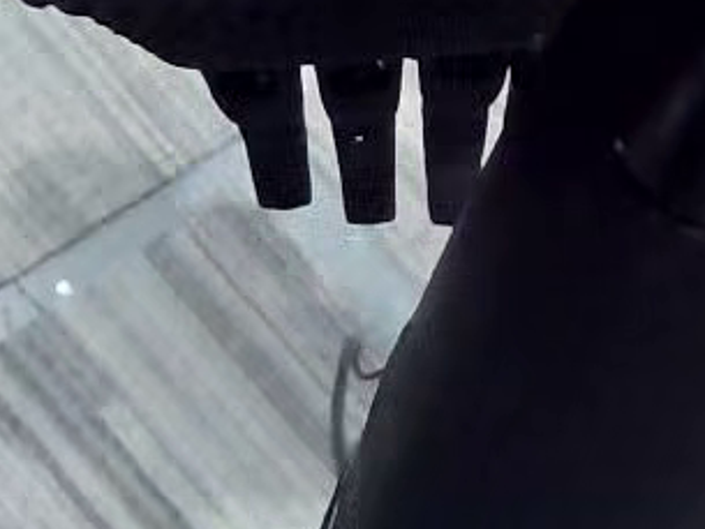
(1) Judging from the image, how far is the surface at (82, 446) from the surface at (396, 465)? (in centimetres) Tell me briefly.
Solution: About 54.4 centimeters, straight-line.
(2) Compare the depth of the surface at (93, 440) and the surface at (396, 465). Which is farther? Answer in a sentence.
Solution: It would be the surface at (93, 440).
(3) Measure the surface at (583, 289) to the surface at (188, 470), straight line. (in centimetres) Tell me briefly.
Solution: Roughly 57.5 centimeters.
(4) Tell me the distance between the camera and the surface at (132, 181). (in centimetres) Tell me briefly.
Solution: Approximately 64.8 centimeters.
